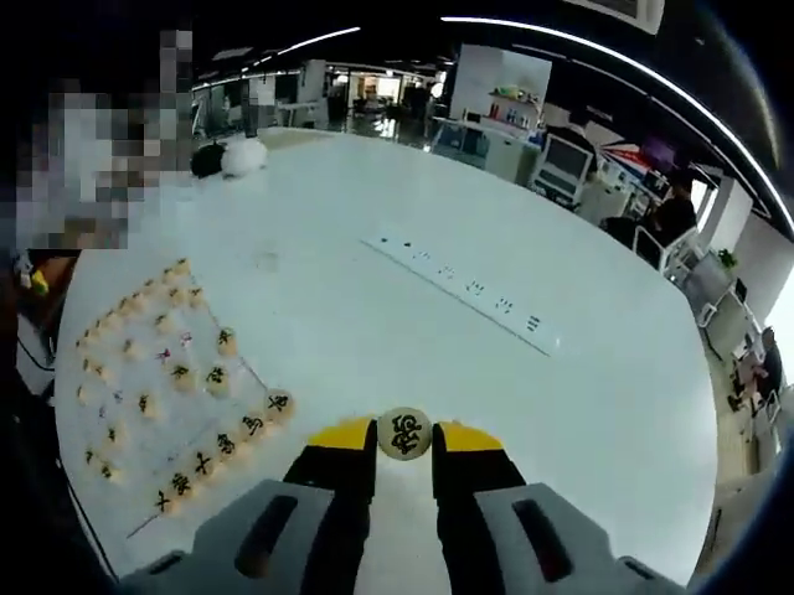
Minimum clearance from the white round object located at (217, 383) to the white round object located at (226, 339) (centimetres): 2 cm
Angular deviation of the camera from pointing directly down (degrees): 46 deg
